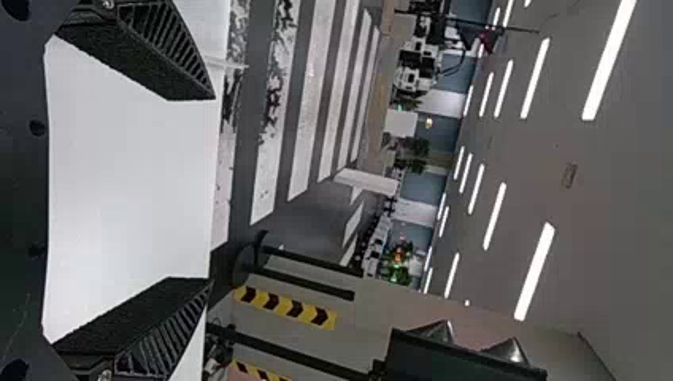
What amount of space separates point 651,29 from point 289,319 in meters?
3.706

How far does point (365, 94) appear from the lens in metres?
5.927

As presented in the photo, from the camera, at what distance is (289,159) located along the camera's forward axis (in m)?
3.116

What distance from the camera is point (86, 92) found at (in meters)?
0.366

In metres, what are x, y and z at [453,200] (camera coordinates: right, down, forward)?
(3.858, 0.394, 11.405)

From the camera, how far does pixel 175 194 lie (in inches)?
21.42

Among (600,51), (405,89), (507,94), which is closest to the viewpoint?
(600,51)

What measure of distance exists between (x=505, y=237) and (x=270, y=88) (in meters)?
4.409

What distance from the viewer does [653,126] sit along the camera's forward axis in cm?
248.6

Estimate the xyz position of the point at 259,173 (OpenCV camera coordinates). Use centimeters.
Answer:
(-57.7, -11.3, 257.8)

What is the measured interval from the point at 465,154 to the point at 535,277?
25.976ft

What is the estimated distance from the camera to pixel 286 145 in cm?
295.6

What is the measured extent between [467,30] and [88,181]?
6410mm

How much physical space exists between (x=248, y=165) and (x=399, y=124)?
22.204 feet

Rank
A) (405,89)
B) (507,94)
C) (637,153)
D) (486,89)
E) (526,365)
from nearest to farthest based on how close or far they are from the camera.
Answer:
(526,365), (637,153), (507,94), (405,89), (486,89)

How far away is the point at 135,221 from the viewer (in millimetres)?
474

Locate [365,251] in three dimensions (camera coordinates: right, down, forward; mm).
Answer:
(822, 1772, 9736)

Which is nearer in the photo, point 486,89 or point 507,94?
point 507,94

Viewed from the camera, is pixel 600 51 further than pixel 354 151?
No

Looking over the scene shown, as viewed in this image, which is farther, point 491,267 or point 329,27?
point 491,267

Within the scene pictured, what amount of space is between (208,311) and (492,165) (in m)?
6.592

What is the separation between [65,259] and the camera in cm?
38.5

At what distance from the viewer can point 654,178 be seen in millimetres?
2352
